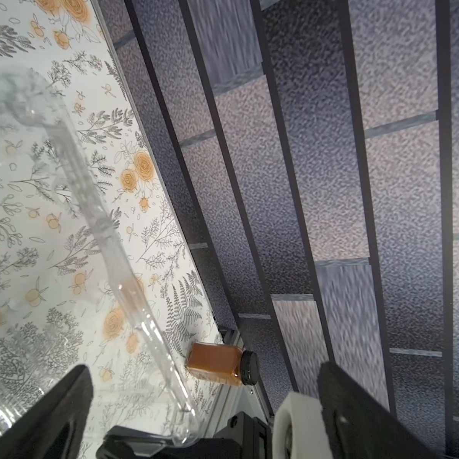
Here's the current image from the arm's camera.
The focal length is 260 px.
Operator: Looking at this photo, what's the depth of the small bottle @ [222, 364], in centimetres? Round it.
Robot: 38 cm, roughly.
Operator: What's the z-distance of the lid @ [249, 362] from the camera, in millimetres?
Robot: Maybe 369 mm.
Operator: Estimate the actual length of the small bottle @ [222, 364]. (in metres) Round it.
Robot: About 0.11 m.
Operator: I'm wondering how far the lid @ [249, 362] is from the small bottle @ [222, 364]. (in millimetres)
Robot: Roughly 42 mm in a straight line.
